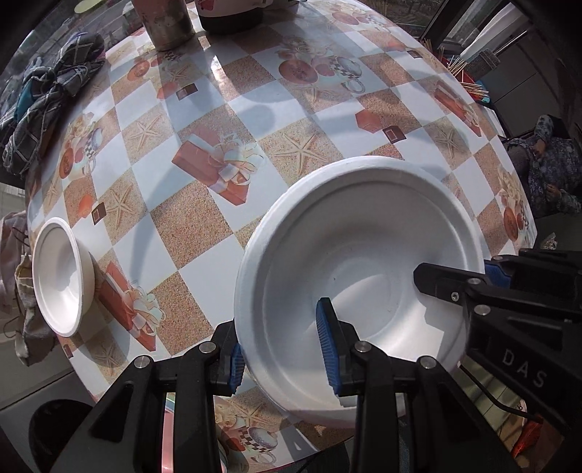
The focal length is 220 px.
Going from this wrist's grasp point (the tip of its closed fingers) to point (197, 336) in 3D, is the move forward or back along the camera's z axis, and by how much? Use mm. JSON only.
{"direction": "forward", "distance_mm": 54}

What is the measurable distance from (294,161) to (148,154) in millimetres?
156

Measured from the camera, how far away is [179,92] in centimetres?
19.7

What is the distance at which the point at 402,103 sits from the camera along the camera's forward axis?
0.206 metres

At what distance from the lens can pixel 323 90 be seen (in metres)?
0.202

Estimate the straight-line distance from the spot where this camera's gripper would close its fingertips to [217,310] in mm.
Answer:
85

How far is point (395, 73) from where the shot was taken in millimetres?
208

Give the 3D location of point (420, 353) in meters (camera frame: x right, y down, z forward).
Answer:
(0.079, 0.062, 0.105)

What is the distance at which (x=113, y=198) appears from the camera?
0.618ft

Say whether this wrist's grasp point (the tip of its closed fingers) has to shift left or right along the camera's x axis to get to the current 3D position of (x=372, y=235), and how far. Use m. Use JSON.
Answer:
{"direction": "right", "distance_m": 0.048}

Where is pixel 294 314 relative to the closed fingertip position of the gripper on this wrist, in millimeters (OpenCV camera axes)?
(4, 0, -17)

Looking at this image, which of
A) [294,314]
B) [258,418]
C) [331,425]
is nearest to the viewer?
[331,425]

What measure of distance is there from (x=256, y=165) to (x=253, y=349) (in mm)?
164

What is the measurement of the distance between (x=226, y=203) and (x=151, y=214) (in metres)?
0.078

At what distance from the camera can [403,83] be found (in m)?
0.207

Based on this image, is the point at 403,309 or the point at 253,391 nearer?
the point at 403,309

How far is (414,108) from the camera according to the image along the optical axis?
206mm

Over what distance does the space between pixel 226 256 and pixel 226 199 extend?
5.1cm

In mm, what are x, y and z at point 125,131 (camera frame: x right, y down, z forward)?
(-195, -142, 192)

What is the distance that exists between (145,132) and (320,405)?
0.291m

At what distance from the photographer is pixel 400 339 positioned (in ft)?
0.381

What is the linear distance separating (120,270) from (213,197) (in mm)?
127

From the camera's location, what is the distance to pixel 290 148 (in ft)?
0.644

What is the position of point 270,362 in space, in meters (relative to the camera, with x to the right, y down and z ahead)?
(-0.007, 0.048, 0.085)

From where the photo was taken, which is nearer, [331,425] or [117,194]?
[331,425]

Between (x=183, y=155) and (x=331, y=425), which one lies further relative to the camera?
(x=183, y=155)

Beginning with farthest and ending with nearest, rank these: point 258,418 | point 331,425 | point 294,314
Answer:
point 258,418
point 294,314
point 331,425
